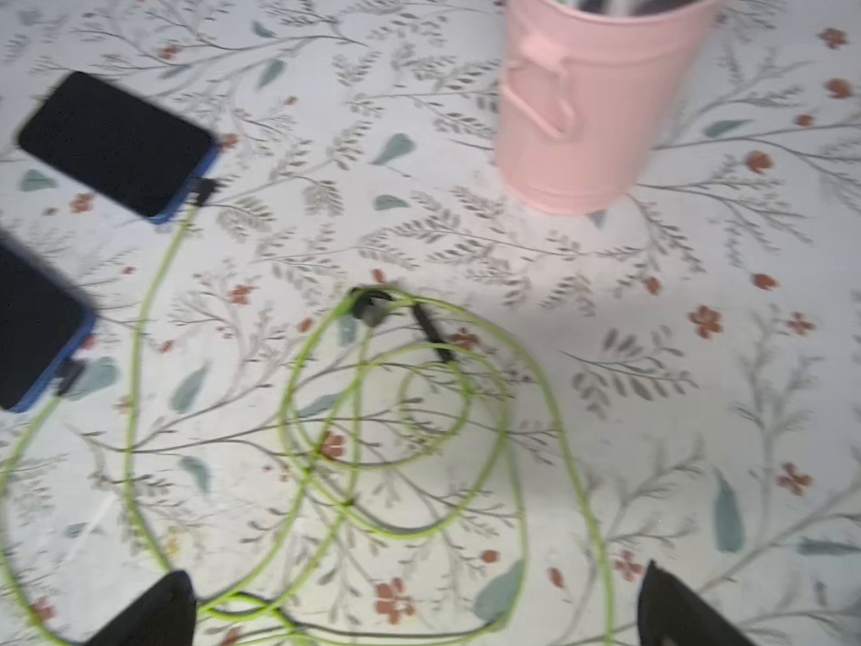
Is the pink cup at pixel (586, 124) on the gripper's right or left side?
Right.

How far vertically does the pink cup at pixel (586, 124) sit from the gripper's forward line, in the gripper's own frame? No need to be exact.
Up by 8 cm.

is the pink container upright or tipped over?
upright

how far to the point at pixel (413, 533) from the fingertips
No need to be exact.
About 13 cm.

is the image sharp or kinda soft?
It's fairly soft and a bit blurry overall, though the main objects are still easy to make out.

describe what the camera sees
Two dark phone-like devices with green cables plugged in, more green cable loosely coiled, and a pink bucket-like container, all on a white floral-patterned surface with dark gripper tips at the bottom edge.

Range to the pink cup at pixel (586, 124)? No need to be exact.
About 20 cm.

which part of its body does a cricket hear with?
its front legs

